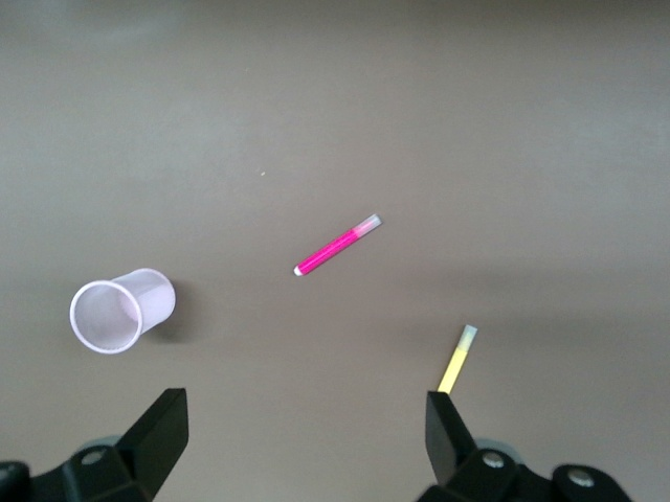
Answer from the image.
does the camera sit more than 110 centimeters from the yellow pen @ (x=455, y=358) No.
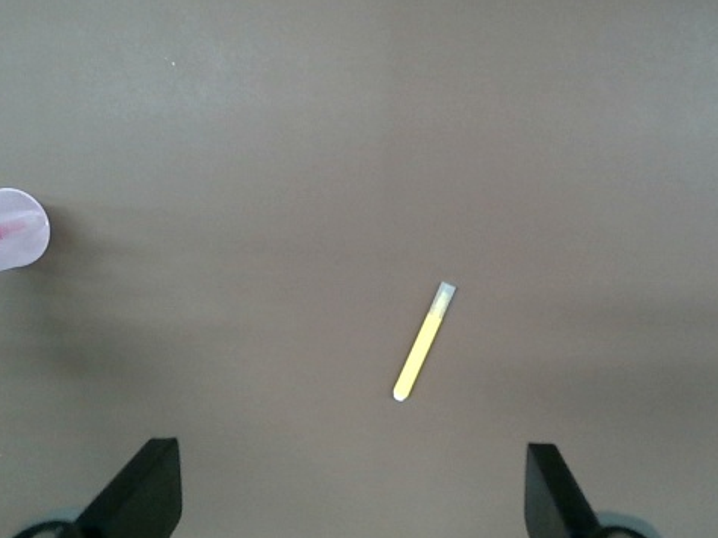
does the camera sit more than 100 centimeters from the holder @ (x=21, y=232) No.
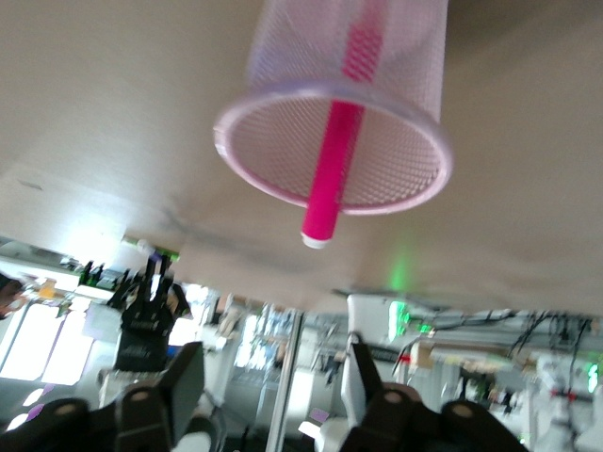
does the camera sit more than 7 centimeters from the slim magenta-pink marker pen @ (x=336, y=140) Yes.
